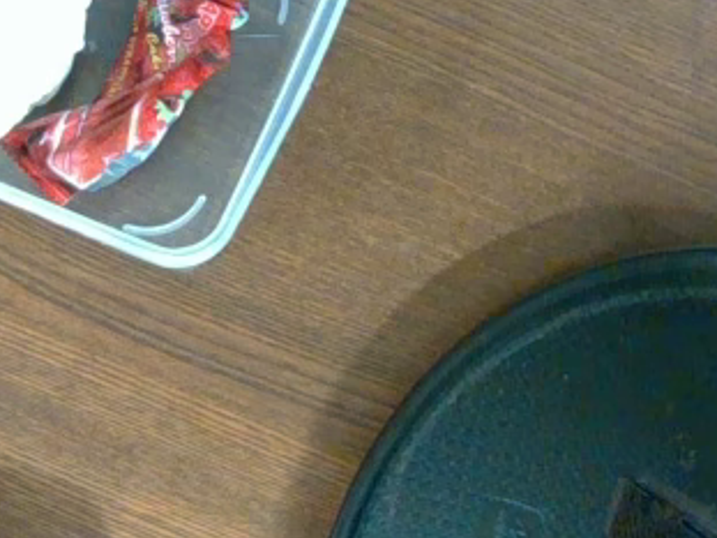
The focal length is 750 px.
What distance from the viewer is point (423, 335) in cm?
33.5

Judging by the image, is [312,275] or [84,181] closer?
[84,181]

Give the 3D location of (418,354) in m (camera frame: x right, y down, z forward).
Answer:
(0.025, 0.037, 0.333)

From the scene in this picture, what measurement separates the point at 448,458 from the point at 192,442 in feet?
0.351

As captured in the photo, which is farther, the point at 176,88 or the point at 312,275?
the point at 312,275

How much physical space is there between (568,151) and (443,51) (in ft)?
0.242

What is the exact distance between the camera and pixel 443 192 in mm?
347

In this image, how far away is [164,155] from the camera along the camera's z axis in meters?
0.323

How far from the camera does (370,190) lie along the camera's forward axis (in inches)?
13.40

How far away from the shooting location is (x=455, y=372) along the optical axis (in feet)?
1.067

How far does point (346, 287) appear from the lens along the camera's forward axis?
1.088 feet

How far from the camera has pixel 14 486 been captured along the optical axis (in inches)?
11.49

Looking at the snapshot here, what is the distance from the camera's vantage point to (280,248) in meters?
0.328

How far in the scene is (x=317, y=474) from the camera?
317 mm

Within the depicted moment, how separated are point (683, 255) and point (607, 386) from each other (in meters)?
0.068

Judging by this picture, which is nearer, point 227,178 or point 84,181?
point 84,181

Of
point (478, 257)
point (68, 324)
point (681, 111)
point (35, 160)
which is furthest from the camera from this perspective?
point (681, 111)

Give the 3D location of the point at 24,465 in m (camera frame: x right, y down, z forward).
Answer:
(-0.138, 0.081, 0.294)

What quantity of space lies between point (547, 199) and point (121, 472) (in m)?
0.223

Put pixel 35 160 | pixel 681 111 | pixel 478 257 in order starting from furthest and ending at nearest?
1. pixel 681 111
2. pixel 478 257
3. pixel 35 160

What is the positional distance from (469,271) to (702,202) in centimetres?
11.7

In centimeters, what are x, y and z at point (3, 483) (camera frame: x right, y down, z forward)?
(-14.6, 8.8, 29.1)

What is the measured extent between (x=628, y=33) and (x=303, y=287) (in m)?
0.201
